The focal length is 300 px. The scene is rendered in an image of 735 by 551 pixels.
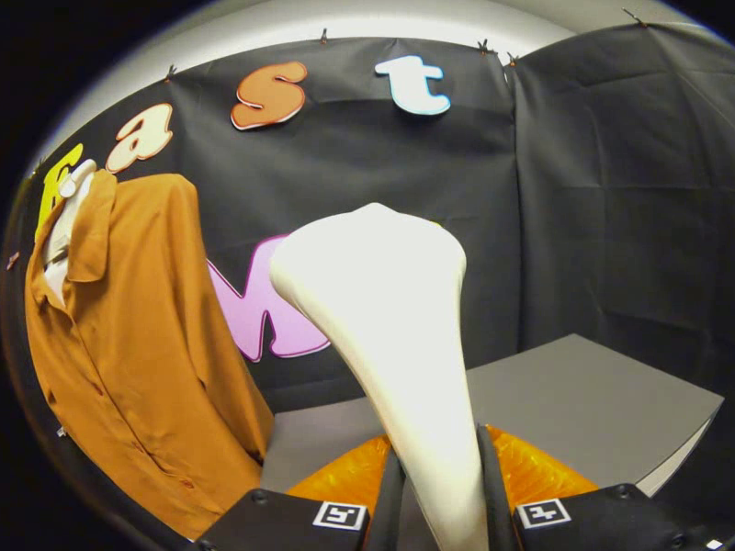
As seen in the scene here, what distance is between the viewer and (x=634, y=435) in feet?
0.526

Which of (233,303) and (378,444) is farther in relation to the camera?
(233,303)

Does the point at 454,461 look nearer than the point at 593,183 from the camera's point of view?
Yes

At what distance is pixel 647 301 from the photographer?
19.46 inches

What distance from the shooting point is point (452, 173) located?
0.766 meters

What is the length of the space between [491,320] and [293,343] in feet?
1.896

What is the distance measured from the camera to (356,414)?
359mm

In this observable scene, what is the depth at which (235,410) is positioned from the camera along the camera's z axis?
28.8 centimetres

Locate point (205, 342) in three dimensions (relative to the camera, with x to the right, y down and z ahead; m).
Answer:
(-0.172, 0.070, 0.272)

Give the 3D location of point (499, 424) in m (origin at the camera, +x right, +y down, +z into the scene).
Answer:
(0.134, 0.184, 0.262)

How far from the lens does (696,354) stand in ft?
1.133

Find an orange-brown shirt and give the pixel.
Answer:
[133, 358]

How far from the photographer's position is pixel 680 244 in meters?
0.394

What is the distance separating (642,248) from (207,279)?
33.37 inches

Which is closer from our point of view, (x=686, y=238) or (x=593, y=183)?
(x=686, y=238)

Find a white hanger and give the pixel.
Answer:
[69, 203]

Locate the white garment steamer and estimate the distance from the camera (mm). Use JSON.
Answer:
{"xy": [391, 331], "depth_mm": 117}

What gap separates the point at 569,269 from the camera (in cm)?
72.6

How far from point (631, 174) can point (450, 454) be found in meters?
0.810

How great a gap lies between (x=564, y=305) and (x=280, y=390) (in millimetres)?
856
